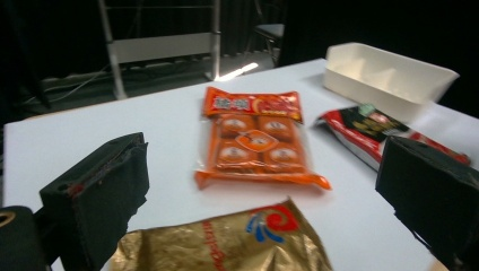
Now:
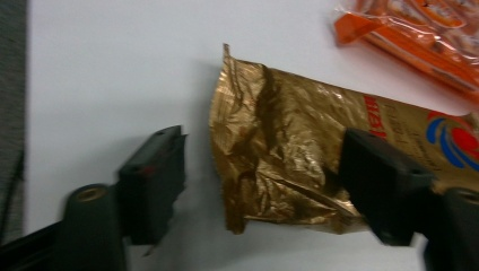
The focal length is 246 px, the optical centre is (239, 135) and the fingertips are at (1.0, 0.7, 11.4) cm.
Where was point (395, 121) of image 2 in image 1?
[224, 229]
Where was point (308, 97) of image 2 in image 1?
[165, 239]
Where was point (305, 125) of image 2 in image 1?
[160, 258]
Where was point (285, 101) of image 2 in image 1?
[150, 248]
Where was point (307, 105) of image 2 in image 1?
[163, 245]
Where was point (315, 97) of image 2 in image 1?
[169, 237]
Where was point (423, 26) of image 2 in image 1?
[245, 158]
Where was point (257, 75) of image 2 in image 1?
[137, 237]
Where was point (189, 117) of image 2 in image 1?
out of view
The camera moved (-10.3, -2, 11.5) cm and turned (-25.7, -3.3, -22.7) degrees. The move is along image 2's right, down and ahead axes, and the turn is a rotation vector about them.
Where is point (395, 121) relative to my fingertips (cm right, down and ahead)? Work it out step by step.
Same point in image 1: (224, 229)
Lens distortion: small
Without the rotation = (224, 229) rotated by (25.7, 3.3, 22.7) degrees = (227, 108)
Shift in x = 227 - 395 = -168 px
Pixels from centre = 227 - 239 = -12 px
Depth = (focal length × move right - pixels from centre × move ahead) / shift = (246 × (-10.3) - (-12) × 11.5) / (-168) = (-2533.8 - (-138)) / (-168) = -2395.8 / (-168) = 14.3 cm
Right of the camera = (x - centre x) × depth / focal length = (395 - 239) × 14.3 / 246 = 9.1 cm
Down from the camera = (y - centre y) × depth / focal length = (121 - 135) × 14.3 / 246 = -0.8 cm
Offset = (right, down, depth) - fingertips = (9.1, -0.8, 14.3) - (1.0, 0.7, 11.4) = (8.1, -1.5, 2.9) cm
Between the fingers? no
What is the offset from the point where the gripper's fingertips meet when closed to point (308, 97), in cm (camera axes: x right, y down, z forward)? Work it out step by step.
Same point in image 1: (165, 239)
Lens distortion: small
Without the rotation = (165, 239) rotated by (25.7, 3.3, 22.7) degrees = (173, 94)
Shift in x = 173 - 308 = -135 px
Pixels from centre = 173 - 239 = -66 px
Depth = (focal length × move right - pixels from centre × move ahead) / shift = (246 × (-10.3) - (-66) × 11.5) / (-135) = (-2533.8 - (-759)) / (-135) = -1774.8 / (-135) = 13.1 cm
Right of the camera = (x - centre x) × depth / focal length = (308 - 239) × 13.1 / 246 = 3.7 cm
Down from the camera = (y - centre y) × depth / focal length = (97 - 135) × 13.1 / 246 = -2.0 cm
Offset = (right, down, depth) - fingertips = (3.7, -2.0, 13.1) - (1.0, 0.7, 11.4) = (2.7, -2.7, 1.7) cm
Between the fingers? no
